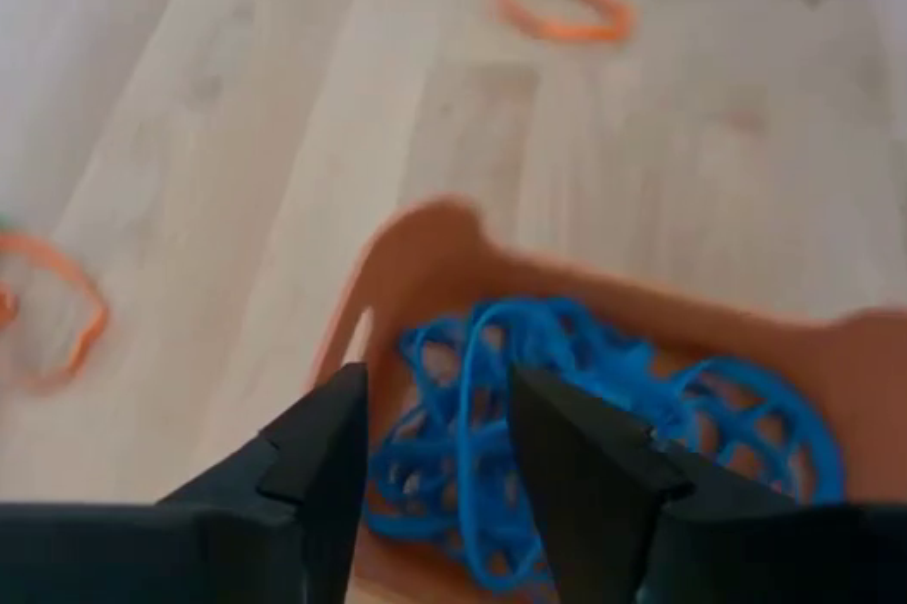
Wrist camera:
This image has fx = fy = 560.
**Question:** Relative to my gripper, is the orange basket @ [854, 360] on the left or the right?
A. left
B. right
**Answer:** B

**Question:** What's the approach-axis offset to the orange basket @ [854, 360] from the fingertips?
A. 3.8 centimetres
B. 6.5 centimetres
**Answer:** A

